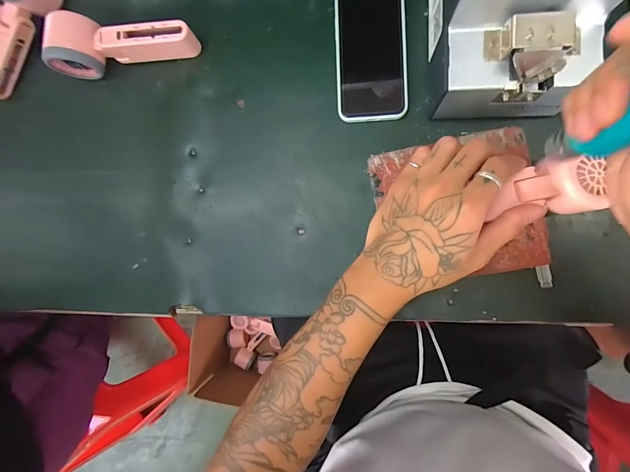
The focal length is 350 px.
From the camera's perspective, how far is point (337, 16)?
0.370 meters

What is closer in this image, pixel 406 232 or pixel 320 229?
pixel 406 232

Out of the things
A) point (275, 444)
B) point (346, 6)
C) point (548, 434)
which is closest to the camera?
point (275, 444)

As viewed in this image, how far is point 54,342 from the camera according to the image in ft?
1.955

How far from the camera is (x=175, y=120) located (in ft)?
1.294

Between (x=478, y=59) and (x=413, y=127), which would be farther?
(x=413, y=127)

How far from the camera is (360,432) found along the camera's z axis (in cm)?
43.5

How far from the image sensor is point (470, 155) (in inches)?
10.85

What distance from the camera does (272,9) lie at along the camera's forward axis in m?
0.383

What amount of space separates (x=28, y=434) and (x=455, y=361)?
66.7 centimetres

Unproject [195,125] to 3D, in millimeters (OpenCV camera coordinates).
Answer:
(-138, -129, 396)

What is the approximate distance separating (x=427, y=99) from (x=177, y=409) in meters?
1.198

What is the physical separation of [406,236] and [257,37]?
0.289m

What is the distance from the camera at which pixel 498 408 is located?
0.458m

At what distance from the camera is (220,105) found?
1.299 ft

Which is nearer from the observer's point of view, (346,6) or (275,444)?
(275,444)

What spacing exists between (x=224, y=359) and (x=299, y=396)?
34.19 inches

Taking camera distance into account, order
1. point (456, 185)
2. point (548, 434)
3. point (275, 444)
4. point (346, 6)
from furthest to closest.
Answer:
point (548, 434) > point (346, 6) > point (275, 444) > point (456, 185)

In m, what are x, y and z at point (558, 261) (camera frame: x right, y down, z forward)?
(0.250, 0.025, 0.356)

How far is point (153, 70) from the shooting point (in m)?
0.396

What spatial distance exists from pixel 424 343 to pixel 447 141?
0.338 m

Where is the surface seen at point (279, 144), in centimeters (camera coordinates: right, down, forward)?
(-4.0, -10.5, 39.1)

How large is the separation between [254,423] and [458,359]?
0.308m
